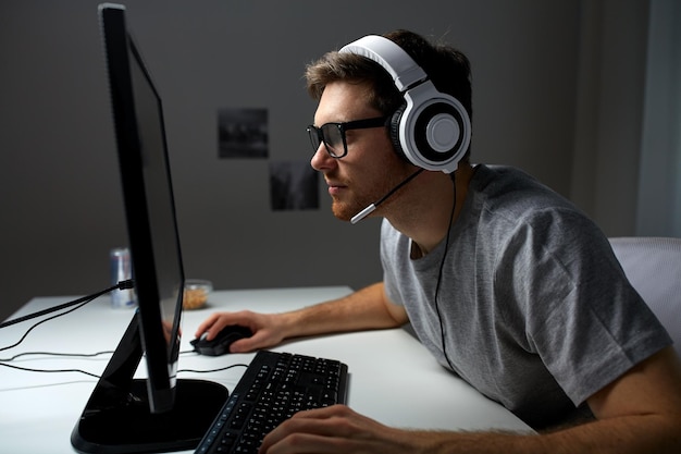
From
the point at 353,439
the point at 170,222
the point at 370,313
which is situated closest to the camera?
the point at 353,439

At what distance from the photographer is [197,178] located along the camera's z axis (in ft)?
7.41

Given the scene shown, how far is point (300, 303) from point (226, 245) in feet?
2.67

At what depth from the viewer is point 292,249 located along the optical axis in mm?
2357

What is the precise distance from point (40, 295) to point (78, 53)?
3.10ft

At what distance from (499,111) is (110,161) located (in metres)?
1.62

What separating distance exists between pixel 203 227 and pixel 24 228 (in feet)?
2.20

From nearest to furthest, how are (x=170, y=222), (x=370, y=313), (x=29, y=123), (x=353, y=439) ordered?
(x=353, y=439), (x=170, y=222), (x=370, y=313), (x=29, y=123)

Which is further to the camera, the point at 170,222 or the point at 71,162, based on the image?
the point at 71,162

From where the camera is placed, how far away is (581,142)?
2432 millimetres

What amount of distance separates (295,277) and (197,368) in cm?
132

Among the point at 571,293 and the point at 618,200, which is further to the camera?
the point at 618,200

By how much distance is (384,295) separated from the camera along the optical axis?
135cm

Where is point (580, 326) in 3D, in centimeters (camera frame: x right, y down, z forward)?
(31, 13, 72)

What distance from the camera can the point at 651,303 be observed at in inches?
37.8

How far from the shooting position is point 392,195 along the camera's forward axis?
102 centimetres

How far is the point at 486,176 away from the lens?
998 mm

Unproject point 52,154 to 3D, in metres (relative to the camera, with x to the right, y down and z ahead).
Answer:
(-1.10, -0.28, 2.16)

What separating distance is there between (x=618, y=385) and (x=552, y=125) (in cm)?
197

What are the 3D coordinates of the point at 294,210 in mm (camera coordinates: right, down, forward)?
(-192, -68, 2340)

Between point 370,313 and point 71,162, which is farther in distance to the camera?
point 71,162

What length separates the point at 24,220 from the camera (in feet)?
7.11

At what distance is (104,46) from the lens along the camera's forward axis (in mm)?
521
